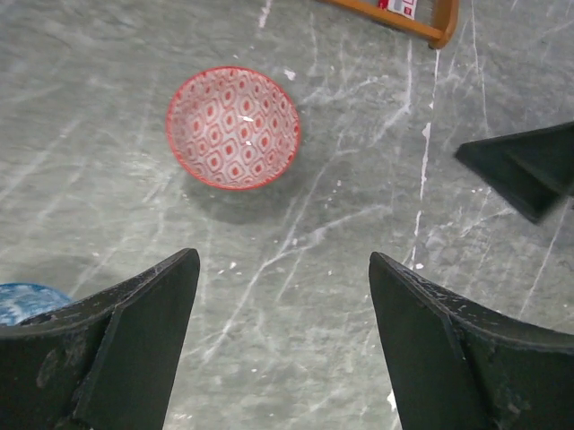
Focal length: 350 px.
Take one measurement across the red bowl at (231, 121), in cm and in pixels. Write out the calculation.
Physical size ≈ 11.7 cm
Edge pixels: (172, 98), (292, 158)
Size in pixels = √((292 − 172)² + (158 − 98)²) = 134 px
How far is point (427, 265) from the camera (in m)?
0.39
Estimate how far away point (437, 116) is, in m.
0.43
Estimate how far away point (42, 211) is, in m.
0.32
